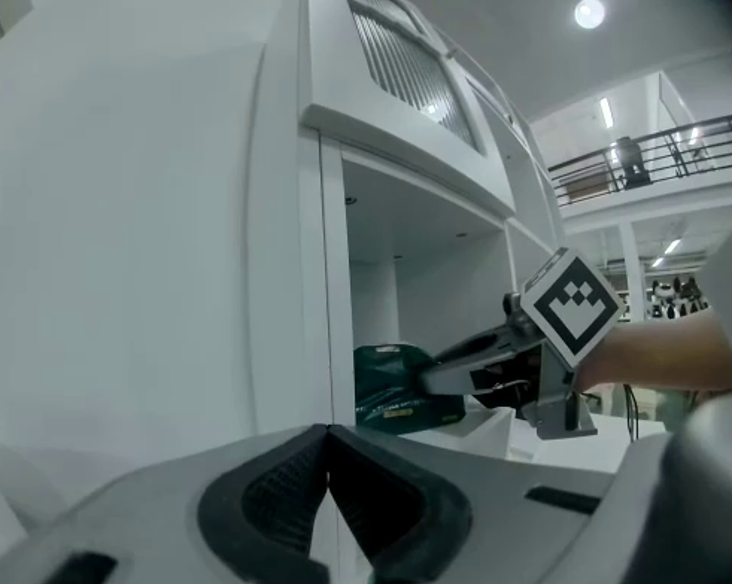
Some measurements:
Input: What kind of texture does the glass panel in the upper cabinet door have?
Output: Ribbed
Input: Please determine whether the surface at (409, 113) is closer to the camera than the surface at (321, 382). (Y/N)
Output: N
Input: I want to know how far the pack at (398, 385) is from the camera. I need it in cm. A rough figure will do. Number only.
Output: 21
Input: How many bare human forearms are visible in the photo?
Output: One forearm
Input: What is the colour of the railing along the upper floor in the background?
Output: Black
